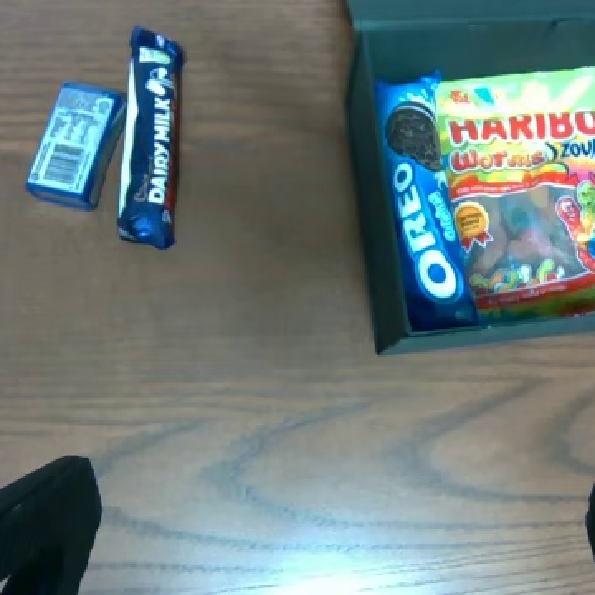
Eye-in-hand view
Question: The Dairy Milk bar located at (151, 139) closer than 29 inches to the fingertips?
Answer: yes

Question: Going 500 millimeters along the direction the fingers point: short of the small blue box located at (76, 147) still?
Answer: no

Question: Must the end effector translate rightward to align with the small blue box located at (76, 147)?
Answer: no

